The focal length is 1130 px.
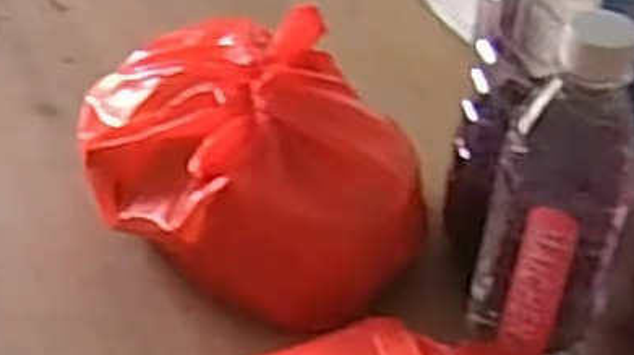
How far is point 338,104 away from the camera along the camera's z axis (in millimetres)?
651

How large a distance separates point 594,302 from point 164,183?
0.247 metres

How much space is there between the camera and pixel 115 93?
0.699 metres

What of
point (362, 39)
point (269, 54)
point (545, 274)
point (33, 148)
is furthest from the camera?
point (362, 39)

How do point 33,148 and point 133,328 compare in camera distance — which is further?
point 33,148

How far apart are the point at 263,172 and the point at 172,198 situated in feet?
0.213

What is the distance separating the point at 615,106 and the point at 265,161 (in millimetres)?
189

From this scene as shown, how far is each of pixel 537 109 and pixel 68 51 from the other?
44.7 centimetres

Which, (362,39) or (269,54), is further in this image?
(362,39)

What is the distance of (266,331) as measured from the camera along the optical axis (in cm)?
64.5

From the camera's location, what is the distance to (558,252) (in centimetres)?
53.9

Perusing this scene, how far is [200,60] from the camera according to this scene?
666 mm

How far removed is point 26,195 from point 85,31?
0.206 m

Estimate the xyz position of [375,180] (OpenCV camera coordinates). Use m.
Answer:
(0.032, 0.002, 0.625)

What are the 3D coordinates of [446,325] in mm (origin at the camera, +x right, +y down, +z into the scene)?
(78, 89, 691)

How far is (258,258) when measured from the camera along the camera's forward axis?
24.31 inches

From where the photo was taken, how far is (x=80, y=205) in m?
0.714

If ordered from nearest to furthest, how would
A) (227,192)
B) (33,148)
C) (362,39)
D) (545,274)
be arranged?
1. (545,274)
2. (227,192)
3. (33,148)
4. (362,39)

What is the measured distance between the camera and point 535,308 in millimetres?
561

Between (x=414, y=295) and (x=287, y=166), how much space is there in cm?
13.9

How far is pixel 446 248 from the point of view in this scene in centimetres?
69.1

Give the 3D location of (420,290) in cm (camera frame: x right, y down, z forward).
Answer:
(6.3, 7.0, 69.8)

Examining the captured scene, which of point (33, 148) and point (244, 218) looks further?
point (33, 148)
